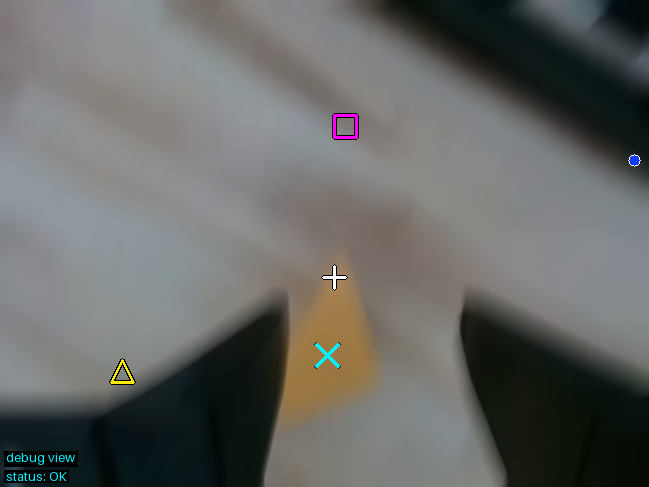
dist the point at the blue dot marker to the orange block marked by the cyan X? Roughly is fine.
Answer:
About 146mm.
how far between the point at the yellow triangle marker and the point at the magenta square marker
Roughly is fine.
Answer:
About 121mm.
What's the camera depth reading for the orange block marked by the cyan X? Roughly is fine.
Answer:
About 161mm.
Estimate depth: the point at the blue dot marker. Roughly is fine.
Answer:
About 173mm.
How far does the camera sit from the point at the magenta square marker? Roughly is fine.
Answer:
About 167mm.
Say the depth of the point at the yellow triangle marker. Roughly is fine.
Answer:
About 155mm.
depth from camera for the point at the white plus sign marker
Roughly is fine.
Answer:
About 163mm.
